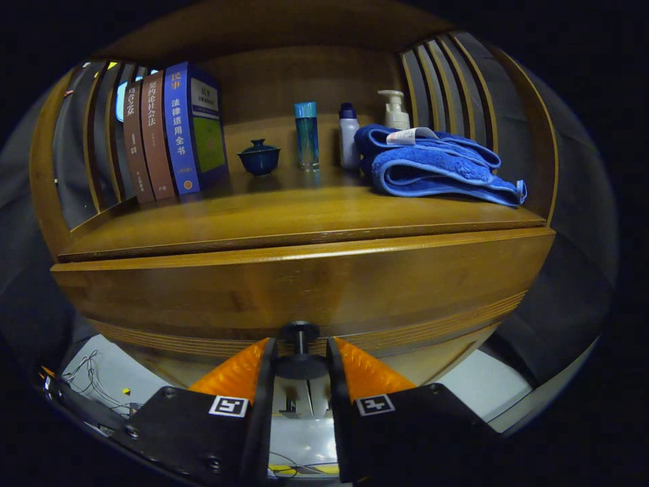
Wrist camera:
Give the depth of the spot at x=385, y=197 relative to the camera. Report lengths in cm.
approximately 18.5cm
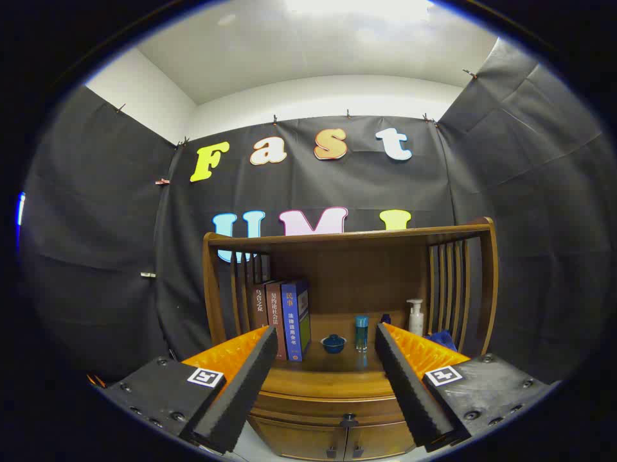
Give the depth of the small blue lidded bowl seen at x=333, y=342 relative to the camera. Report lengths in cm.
approximately 51.6cm
